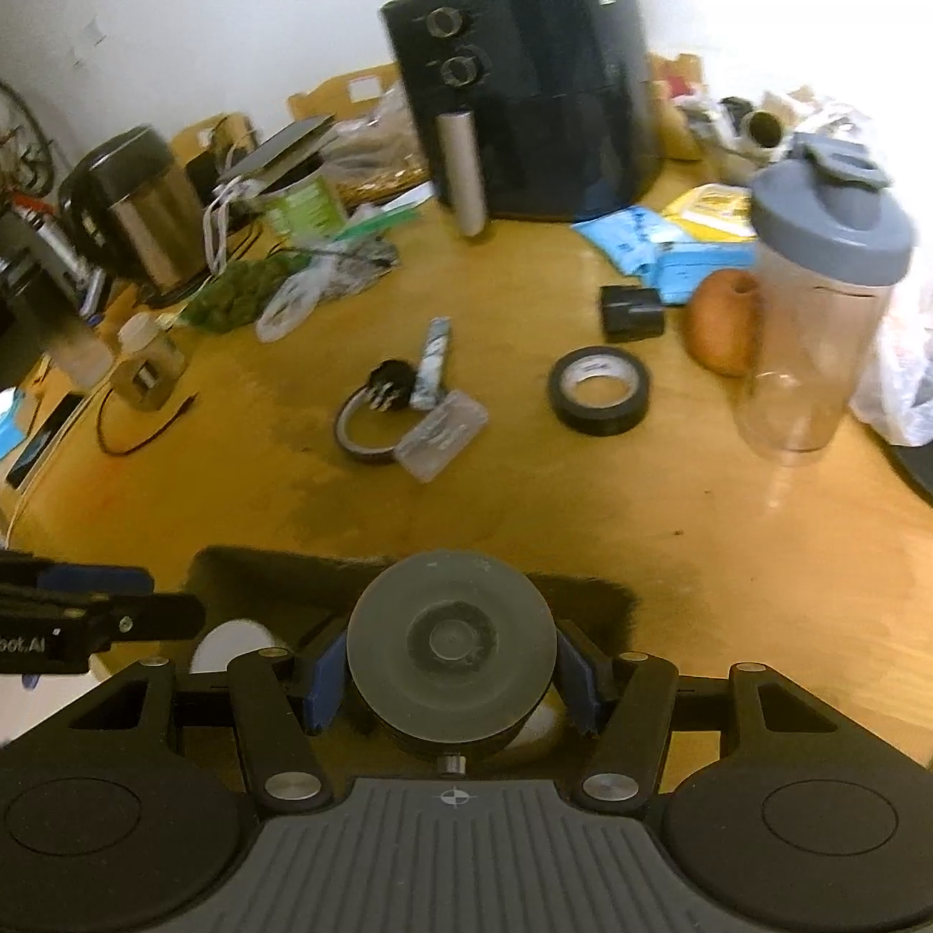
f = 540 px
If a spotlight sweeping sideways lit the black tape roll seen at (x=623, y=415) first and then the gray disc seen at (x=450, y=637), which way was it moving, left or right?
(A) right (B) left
(B) left
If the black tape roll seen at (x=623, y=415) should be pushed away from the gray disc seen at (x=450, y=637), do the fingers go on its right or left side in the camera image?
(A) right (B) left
(B) left
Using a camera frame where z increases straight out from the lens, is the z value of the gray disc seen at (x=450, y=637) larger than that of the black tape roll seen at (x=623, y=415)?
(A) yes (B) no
(B) no
